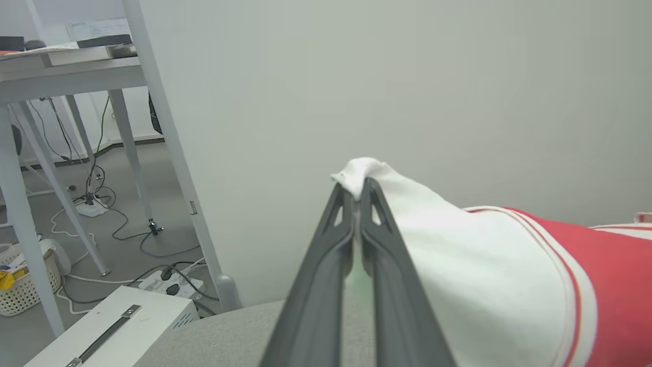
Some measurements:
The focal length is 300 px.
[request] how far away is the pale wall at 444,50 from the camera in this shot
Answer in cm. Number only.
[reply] 49.7
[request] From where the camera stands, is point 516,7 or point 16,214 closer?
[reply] point 516,7
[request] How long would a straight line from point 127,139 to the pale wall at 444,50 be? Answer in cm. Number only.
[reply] 122.8
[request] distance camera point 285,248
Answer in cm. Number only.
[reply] 67.7
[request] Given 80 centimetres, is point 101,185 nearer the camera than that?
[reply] no
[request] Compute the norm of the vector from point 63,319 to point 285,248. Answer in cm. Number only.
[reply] 79.0
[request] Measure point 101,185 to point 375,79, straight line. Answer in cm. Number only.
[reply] 179.8
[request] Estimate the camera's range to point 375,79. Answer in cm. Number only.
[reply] 52.0
